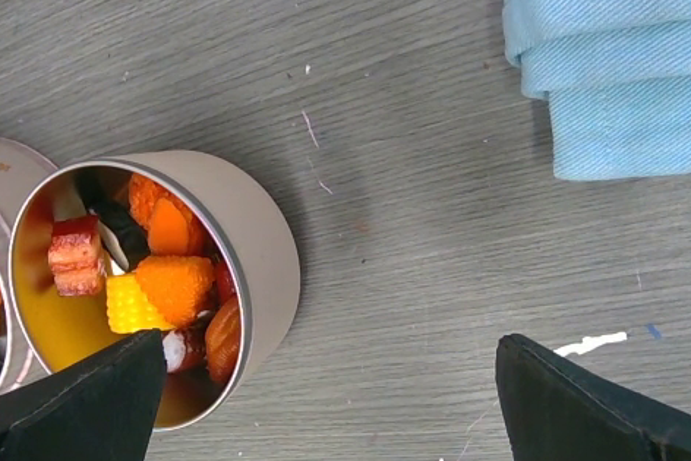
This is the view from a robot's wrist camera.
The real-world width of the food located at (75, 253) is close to 0.9 inches.
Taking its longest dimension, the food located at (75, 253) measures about 1.3 inches.
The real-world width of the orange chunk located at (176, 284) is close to 1.2 inches.
